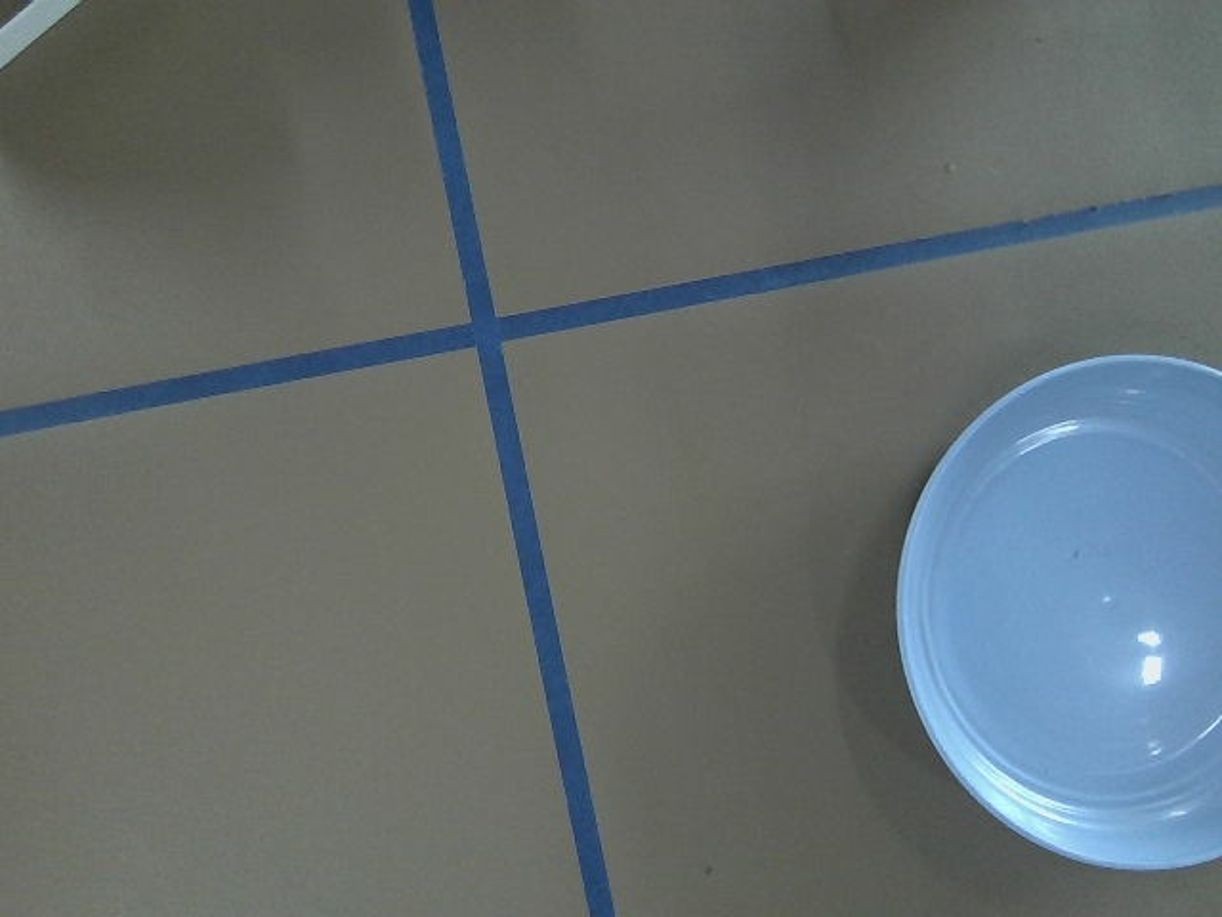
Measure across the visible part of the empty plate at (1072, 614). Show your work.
Real span ≈ 19.1 cm
Edges: (1058, 367), (1058, 853)
Span in the image = 853 - 367 = 486 px
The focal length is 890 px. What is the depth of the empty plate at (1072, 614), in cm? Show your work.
Distance = focal length × real span / span in the image = 890 × 19.1 / 486 = 35.0 cm
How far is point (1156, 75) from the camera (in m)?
0.384
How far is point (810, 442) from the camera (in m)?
0.366
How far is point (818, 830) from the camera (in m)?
0.360
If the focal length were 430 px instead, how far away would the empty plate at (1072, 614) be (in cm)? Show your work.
Distance = focal length × real span / span in the image = 430 × 19.1 / 486 = 16.9 cm
